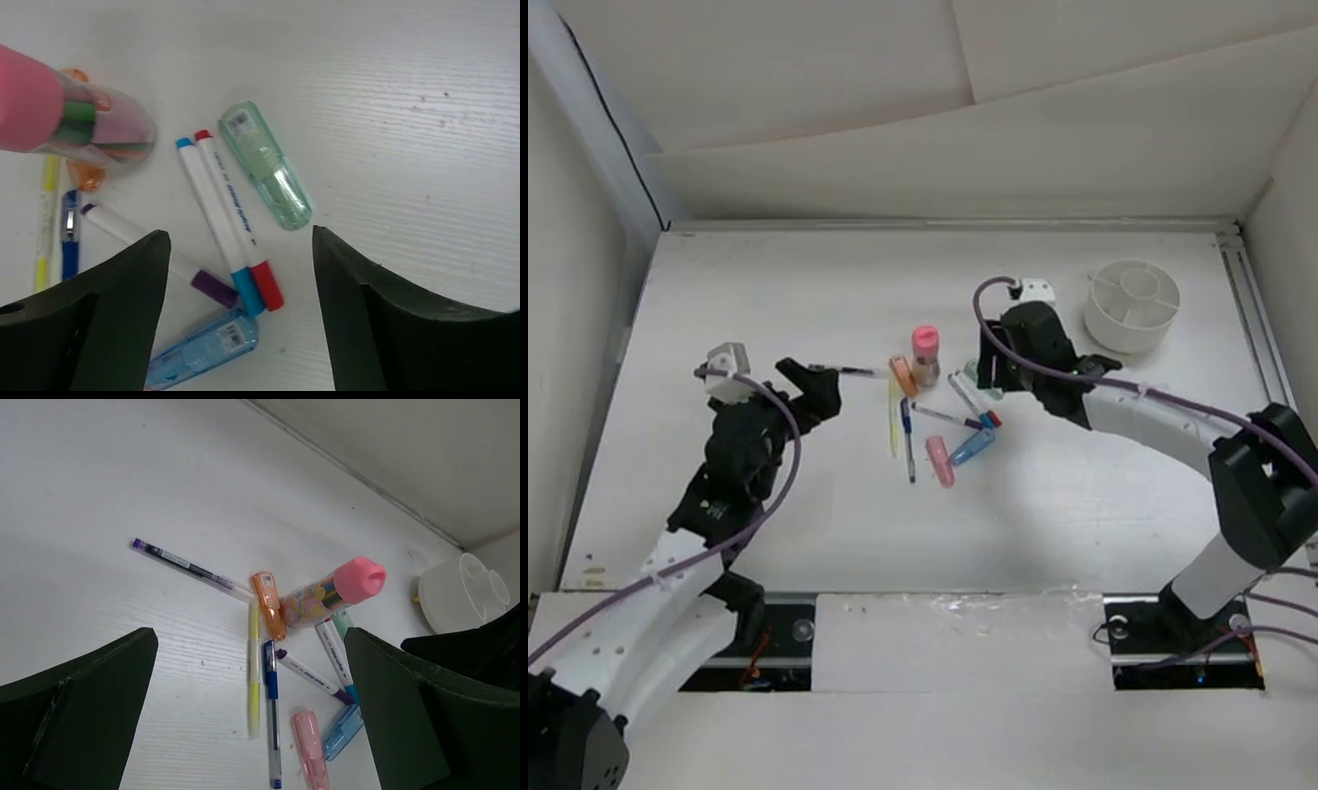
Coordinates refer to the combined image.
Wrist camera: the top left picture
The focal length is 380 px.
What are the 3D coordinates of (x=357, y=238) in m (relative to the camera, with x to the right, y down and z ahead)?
(0.059, 0.026, 0.227)

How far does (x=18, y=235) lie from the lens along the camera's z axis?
269 mm

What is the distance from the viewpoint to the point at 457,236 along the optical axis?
21.8 centimetres

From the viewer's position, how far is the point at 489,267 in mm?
215

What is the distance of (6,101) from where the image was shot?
0.135m

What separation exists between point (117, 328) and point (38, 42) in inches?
9.98

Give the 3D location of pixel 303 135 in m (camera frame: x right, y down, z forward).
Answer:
(0.027, -0.037, 0.232)

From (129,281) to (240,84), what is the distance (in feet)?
0.546

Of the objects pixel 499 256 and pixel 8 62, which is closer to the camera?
pixel 8 62

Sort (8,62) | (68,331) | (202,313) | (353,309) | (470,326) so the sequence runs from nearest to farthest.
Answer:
(470,326)
(68,331)
(353,309)
(8,62)
(202,313)

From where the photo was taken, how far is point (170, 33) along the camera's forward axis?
0.805ft

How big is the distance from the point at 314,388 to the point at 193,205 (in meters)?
0.137

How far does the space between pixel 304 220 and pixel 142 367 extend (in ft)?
0.442

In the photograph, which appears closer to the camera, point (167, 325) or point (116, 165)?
point (116, 165)

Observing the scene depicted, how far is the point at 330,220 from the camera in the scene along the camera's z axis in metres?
0.230

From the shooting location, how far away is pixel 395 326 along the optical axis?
65 millimetres

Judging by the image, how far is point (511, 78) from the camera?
211mm

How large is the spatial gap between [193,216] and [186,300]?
0.183 feet

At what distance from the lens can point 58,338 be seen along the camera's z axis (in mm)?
67

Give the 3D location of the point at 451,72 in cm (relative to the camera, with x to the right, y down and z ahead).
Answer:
(11.1, -7.2, 21.6)

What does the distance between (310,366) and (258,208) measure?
10.3 centimetres

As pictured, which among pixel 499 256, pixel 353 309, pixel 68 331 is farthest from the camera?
pixel 499 256

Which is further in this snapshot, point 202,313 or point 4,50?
point 202,313
